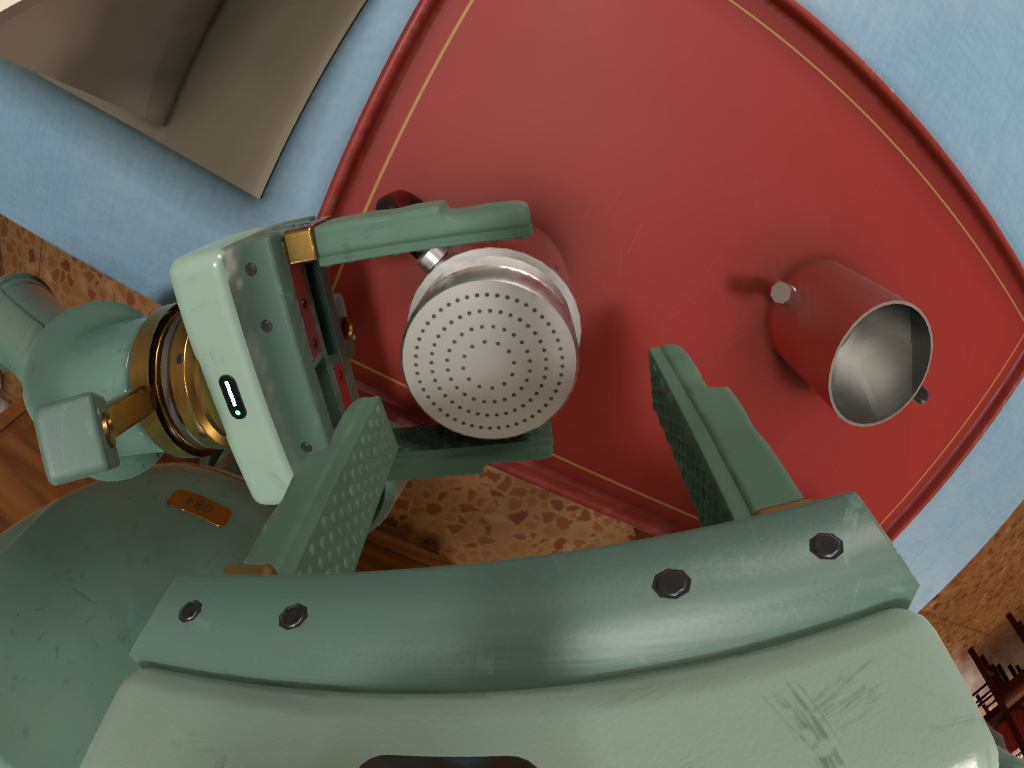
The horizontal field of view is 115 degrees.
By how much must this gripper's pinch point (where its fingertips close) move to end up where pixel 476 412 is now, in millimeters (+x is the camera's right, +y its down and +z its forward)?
(-14, 5, 27)

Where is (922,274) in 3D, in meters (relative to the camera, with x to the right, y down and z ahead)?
(0.267, -0.071, 0.250)

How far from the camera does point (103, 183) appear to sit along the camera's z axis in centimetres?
24.1

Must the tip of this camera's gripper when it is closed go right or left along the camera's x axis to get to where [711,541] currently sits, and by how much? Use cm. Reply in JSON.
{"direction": "right", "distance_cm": 2.4}

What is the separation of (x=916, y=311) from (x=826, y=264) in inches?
2.50

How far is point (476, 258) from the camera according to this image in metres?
0.182

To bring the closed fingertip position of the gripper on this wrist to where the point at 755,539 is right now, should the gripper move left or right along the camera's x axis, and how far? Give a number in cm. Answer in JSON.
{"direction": "right", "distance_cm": 3.0}

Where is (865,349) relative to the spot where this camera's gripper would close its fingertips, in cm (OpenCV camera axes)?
(21.0, -2.6, 10.1)

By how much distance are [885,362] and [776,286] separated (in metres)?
0.109

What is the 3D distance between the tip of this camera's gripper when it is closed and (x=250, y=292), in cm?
9.8

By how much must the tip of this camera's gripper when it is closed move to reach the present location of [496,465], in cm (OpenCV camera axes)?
(-1.1, 4.5, 15.4)

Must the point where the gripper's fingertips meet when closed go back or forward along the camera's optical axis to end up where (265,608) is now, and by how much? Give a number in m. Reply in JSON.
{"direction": "back", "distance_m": 0.090}

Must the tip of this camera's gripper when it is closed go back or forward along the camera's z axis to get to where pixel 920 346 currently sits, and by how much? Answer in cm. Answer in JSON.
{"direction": "forward", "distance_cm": 5.2}

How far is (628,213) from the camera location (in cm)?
24.8

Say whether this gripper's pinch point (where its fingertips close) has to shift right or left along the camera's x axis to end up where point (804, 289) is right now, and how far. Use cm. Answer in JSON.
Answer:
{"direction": "right", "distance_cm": 15.3}

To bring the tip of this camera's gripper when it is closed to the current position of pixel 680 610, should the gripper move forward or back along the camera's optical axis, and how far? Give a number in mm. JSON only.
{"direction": "back", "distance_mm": 101}

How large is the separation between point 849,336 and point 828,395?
9.2 centimetres

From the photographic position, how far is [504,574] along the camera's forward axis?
6.3cm

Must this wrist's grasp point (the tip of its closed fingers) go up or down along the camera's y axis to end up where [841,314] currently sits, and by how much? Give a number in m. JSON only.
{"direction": "up", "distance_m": 0.037}

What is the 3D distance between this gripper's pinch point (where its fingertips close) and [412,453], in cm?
6.8
